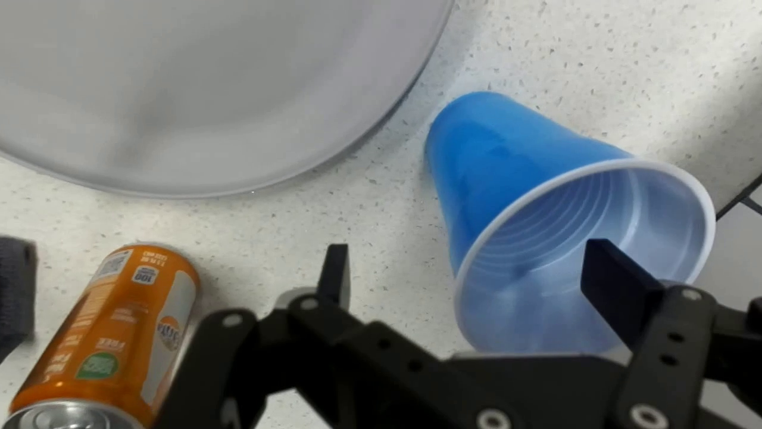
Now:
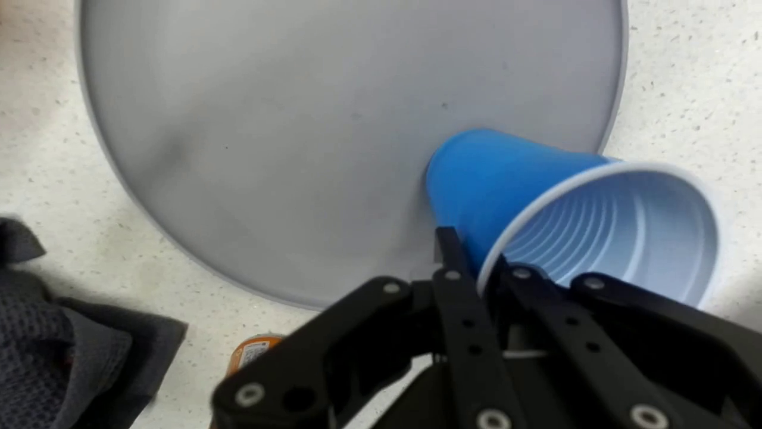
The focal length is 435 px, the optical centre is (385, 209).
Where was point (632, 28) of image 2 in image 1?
out of view
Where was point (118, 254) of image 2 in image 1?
out of view
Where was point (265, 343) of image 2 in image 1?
[128, 251]
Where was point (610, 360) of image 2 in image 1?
on the gripper
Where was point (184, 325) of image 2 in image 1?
[29, 243]
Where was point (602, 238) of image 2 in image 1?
moved
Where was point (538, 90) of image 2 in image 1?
out of view
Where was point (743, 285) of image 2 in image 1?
[703, 109]
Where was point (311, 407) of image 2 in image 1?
on the gripper
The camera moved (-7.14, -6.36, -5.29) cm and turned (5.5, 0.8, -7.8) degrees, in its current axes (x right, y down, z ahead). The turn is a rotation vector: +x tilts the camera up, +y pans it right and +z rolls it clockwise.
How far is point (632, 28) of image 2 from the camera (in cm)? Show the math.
Match in image 1: out of view, so can't triangulate
Estimated depth ≈ 22.7 cm
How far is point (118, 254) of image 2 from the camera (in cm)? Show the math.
Match in image 1: out of view, so can't triangulate
Estimated depth ≈ 26.7 cm
